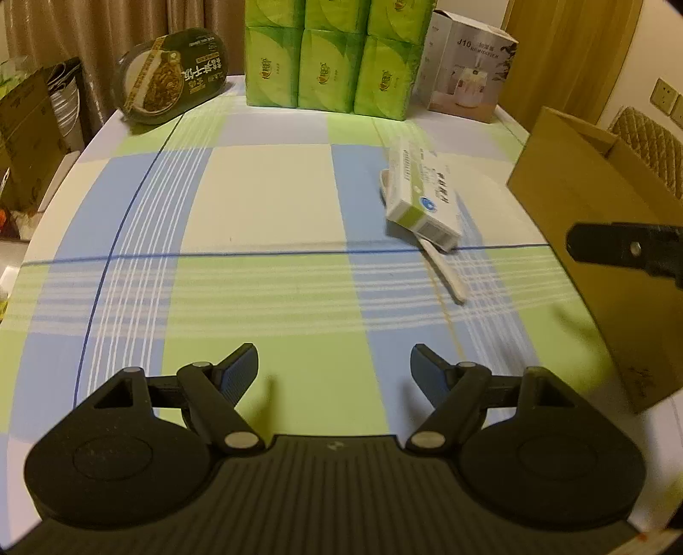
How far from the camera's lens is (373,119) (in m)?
0.44

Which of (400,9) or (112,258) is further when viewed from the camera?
(400,9)

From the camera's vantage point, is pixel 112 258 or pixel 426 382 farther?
pixel 112 258

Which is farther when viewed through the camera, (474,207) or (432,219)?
(474,207)

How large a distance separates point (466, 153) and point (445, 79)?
0.15m

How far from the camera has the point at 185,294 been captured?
224mm

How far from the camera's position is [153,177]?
30.2 centimetres

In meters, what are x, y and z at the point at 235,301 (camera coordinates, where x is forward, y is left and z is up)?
(0.227, 0.074, -0.021)

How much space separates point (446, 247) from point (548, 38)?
0.69 metres

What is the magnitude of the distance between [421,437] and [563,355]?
0.25 m

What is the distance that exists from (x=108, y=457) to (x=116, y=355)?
17.9 centimetres

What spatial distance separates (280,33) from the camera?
33.2 centimetres

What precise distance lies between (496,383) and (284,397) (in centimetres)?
13.7

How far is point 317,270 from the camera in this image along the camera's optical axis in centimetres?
25.4

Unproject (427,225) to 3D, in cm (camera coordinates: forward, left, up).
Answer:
(26.3, -7.8, 4.0)

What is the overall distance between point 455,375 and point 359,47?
0.42m

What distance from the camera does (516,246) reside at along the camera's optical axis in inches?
12.01

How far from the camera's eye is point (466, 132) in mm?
461

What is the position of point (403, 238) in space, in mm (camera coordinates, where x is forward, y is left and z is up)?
(289, -62, 31)

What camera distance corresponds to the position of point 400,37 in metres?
0.34

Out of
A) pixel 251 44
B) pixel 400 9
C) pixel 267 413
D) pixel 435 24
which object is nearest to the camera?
pixel 267 413

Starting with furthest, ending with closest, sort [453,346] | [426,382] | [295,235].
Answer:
1. [295,235]
2. [453,346]
3. [426,382]

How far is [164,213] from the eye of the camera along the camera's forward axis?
0.27 metres
